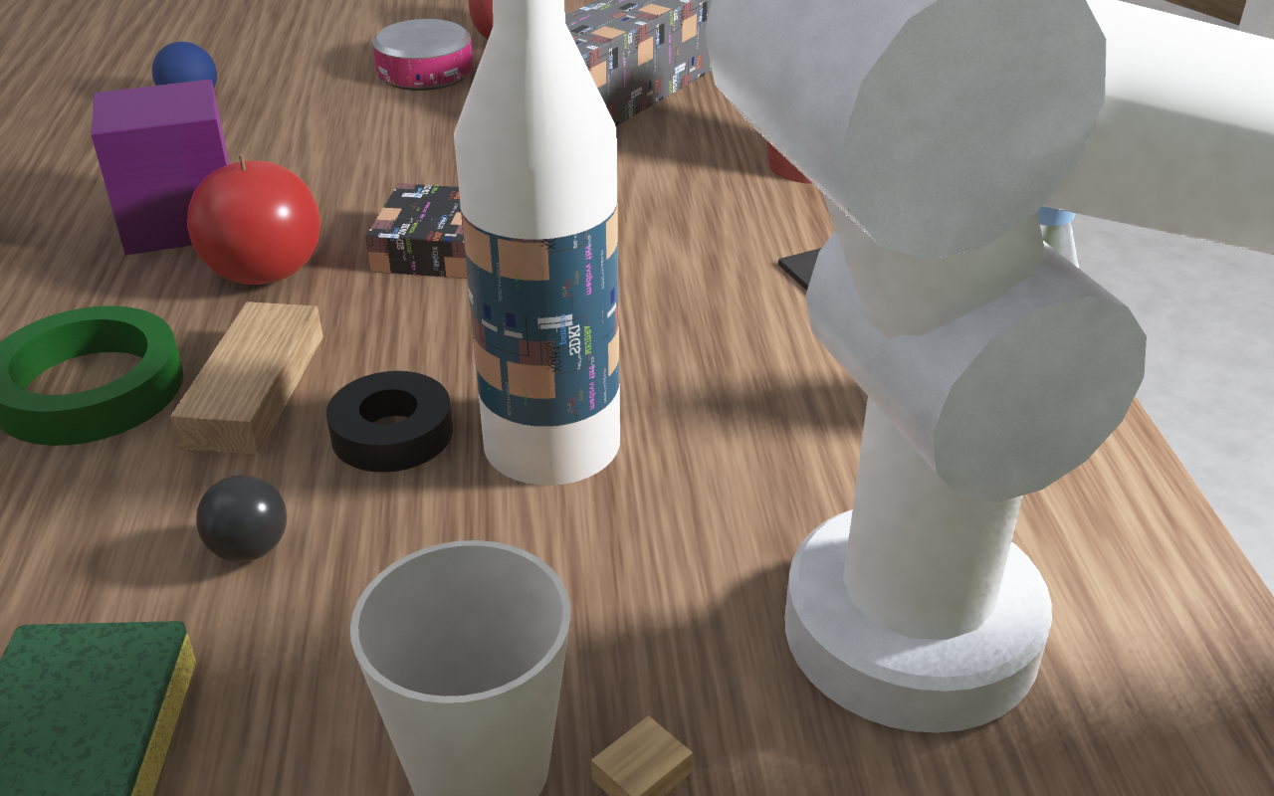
<question>How long would a straight line from the block at pixel x=642, y=762 to the ball at pixel x=241, y=518 be? Use millimeters. Tell me briefly.</question>
<answer>Straight line: 228 mm.</answer>
<question>How far do you reckon the box at pixel x=156, y=157 is from the spot at x=551, y=24? Use millimeters. Tell me briefly.</question>
<answer>Looks like 399 mm.</answer>
<question>What distance is the box at pixel x=156, y=157 from the camera at? Use millimeters. Tell me briefly.</question>
<answer>Looks like 830 mm.</answer>
<question>Could you tell me how far apart the spot at x=571, y=5 and the spot at x=414, y=61 really are? Use millimeters. Tell me briefly.</question>
<answer>Around 248 mm, point to point.</answer>
<question>Distance of the block at pixel x=642, y=762 from the lens? Use millimeters. Tell me briefly.</question>
<answer>Roughly 513 mm from the viewpoint.</answer>
<question>Could you estimate how far the ball at pixel x=241, y=518 is from the camera? Use millimeters. Tell me briefly.</question>
<answer>About 598 mm.</answer>
<question>Taking depth into account, what's the distance between the spot at x=603, y=93 and the spot at x=197, y=586? Use millimeters. Tell me briefly.</question>
<answer>About 543 mm apart.</answer>
<question>Tell me how far into the scene the spot at x=1217, y=437 sits, measured from the camera. Use millimeters. Answer in a sentence.</question>
<answer>It's roughly 2155 mm from the lens.</answer>
